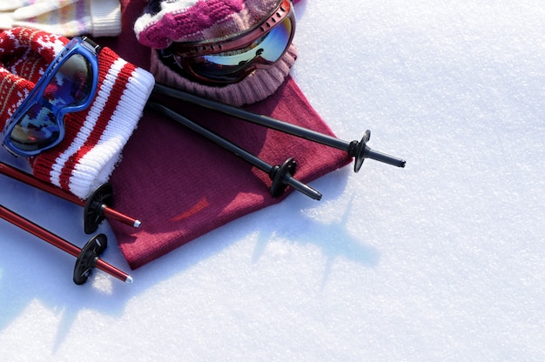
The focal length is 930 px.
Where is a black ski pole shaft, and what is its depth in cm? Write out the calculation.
Pixel: (287, 128)
Edge pixels: (155, 86), (404, 164)
Size in the image = √((404 - 155)² + (164 - 86)²) = 261 px
Actual size ≈ 40.4 cm
Distance = focal length · actual size / size in the image = 930 · 40.4 / 261 = 144.0 cm
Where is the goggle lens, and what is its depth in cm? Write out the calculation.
Pixel: (245, 55)
Edge pixels: (196, 73), (290, 36)
Size in the image = √((290 - 196)² + (73 - 36)²) = 101 px
Actual size ≈ 15.7 cm
Distance = focal length · actual size / size in the image = 930 · 15.7 / 101 = 144.6 cm
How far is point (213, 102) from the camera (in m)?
1.457
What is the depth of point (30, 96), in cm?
134.5
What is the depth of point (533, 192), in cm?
148.2
